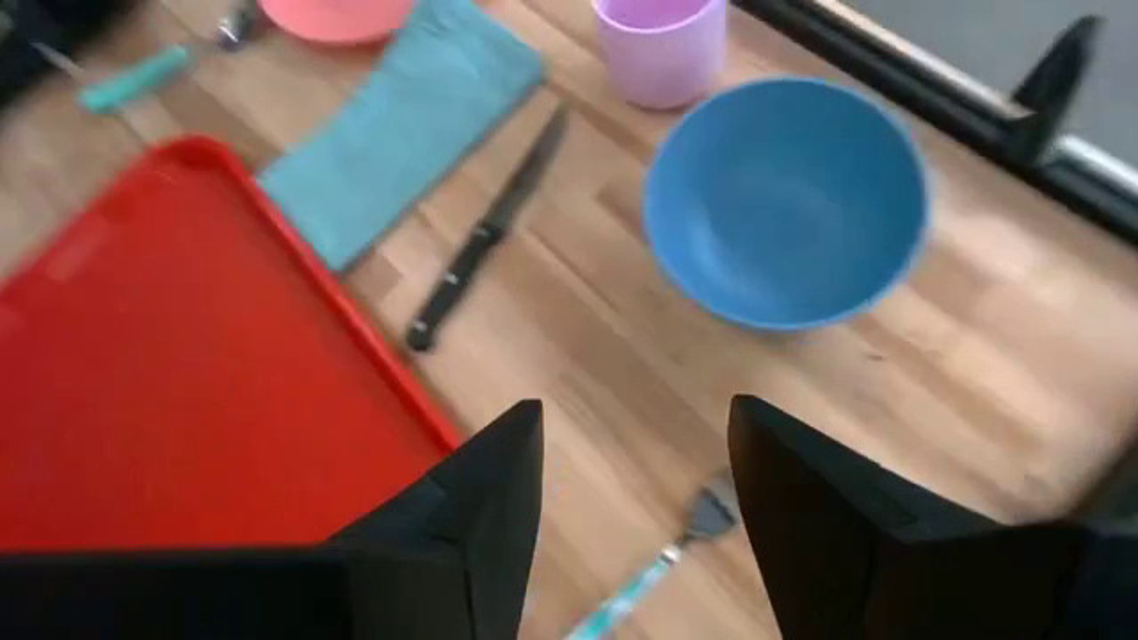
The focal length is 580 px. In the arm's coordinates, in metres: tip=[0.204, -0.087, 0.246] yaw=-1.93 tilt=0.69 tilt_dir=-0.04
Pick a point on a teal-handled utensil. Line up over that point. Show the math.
Teal-handled utensil: pixel (713, 518)
Where the gripper would land: (705, 471)
Gap right in the picture ≈ 0.004 m
Gap up in the picture ≈ -0.026 m
Picture right, in the arm's axes = (cos(yaw), sin(yaw)) = (cos(-1.93), sin(-1.93)) = (-0.352, -0.936)
Picture up, in the arm's axes = (-sin(yaw), cos(yaw)) = (0.936, -0.352)
Move = gap right * picture right + gap up * picture up = 0.004 * (-0.352, -0.936) + (-0.026) * (0.936, -0.352) = (-0.026, 0.005) m
Target = tip + move = (0.204, -0.087) + (-0.026, 0.005) = (0.178, -0.082) m
Distance to move = sqrt((-0.026)^2 + 0.005^2) = 0.026 m
Lined up before moving (within 0.02 m)? 0.026 >= 0.02, so no
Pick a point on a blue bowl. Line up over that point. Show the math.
Blue bowl: pixel (788, 196)
Where the gripper would land: (705, 471)
Gap right in the picture ≈ 0.063 m
Gap up in the picture ≈ 0.170 m
Picture right, in the arm's axes = (cos(yaw), sin(yaw)) = (cos(-1.93), sin(-1.93)) = (-0.352, -0.936)
Picture up, in the arm's axes = (-sin(yaw), cos(yaw)) = (0.936, -0.352)
Move = gap right * picture right + gap up * picture up = 0.063 * (-0.352, -0.936) + 0.170 * (0.936, -0.352) = (0.137, -0.119) m
Target = tip + move = (0.204, -0.087) + (0.137, -0.119) = (0.341, -0.206) m
Distance to move = sqrt(0.137^2 + (-0.119)^2) = 0.181 m
Lined up before moving (within 0.02 m)? 0.181 >= 0.02, so no
